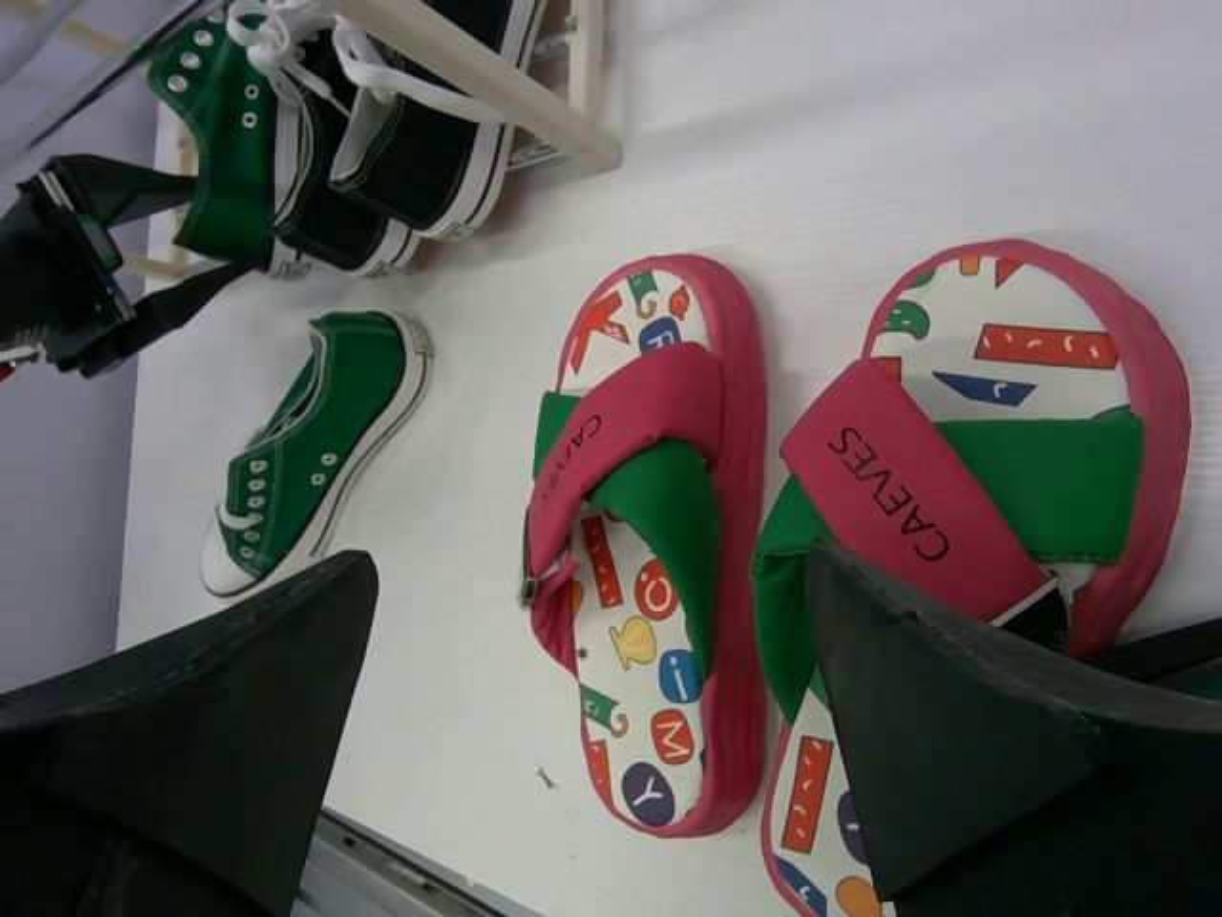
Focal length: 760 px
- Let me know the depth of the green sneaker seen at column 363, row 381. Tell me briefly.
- From the lens, the green sneaker seen at column 363, row 381 is about 17.5 inches away.
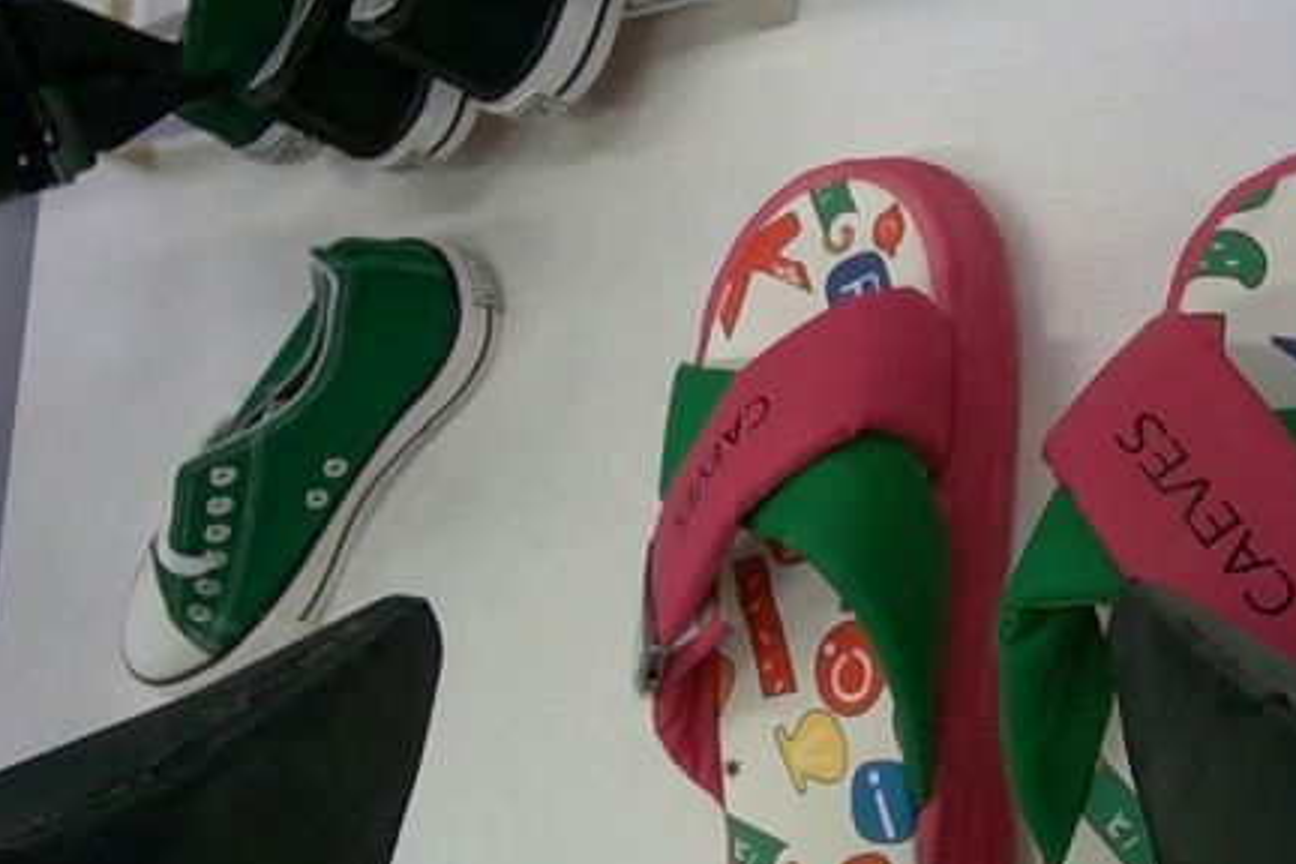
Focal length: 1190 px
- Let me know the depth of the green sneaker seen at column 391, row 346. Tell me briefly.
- From the lens, the green sneaker seen at column 391, row 346 is about 17.6 inches away.
